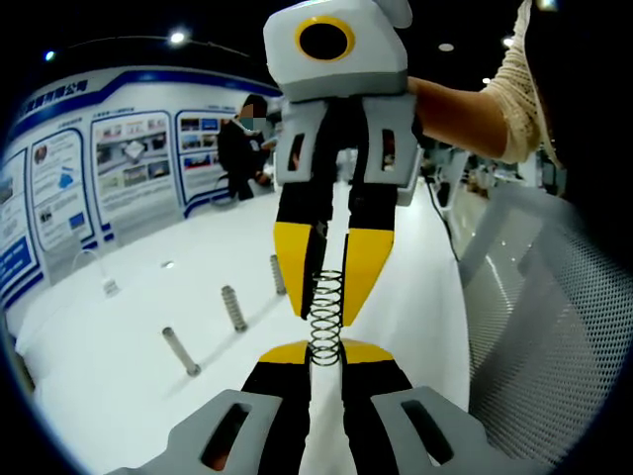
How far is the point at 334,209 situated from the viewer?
30.13 inches

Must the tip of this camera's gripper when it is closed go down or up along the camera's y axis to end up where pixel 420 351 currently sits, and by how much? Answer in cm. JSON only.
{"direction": "down", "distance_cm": 4.6}

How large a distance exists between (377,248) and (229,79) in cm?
310.5

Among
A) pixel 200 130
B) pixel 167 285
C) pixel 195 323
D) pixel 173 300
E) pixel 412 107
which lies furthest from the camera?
pixel 200 130

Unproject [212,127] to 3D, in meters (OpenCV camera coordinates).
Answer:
(-1.288, -1.379, 1.992)

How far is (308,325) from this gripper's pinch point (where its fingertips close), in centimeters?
11.4

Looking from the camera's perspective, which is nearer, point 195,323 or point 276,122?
point 195,323

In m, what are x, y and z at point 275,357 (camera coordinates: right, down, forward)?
(-0.020, 0.052, 0.083)

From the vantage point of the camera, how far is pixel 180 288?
309mm

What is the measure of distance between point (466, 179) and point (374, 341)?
5418 millimetres

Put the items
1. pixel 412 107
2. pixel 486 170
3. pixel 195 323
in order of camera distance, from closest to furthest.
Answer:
1. pixel 412 107
2. pixel 195 323
3. pixel 486 170

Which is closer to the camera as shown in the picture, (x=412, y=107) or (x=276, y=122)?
(x=412, y=107)

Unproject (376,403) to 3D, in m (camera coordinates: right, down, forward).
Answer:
(0.018, 0.051, 0.050)

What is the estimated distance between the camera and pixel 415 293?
0.833ft

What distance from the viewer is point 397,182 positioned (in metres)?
0.088

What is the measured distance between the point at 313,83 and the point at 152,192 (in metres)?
2.233

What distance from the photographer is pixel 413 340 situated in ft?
0.591

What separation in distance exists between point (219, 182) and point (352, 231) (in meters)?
2.600

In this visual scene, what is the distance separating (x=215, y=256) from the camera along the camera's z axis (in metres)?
0.436

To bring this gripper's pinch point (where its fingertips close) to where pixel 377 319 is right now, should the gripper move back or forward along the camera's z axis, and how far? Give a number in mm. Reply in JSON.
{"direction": "forward", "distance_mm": 104}

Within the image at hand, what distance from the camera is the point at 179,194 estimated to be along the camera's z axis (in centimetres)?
182.8

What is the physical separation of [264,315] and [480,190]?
5370mm

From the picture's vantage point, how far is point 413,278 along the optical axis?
0.944 ft

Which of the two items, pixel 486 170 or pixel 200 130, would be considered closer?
pixel 200 130

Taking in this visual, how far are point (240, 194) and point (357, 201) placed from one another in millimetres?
1444

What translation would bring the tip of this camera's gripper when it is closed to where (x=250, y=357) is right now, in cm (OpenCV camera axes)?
(-7.3, 5.7, 6.4)

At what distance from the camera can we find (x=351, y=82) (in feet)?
0.290
